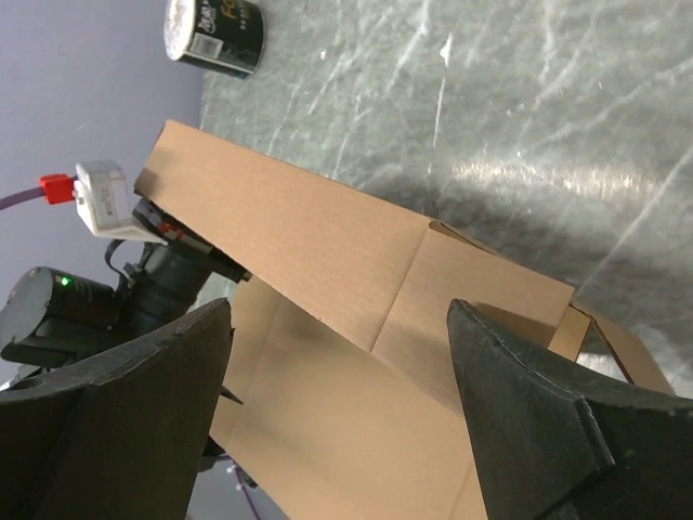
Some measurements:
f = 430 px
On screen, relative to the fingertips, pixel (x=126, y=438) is lower.
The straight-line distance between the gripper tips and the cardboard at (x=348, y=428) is 284 millimeters.
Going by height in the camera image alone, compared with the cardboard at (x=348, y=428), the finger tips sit higher.
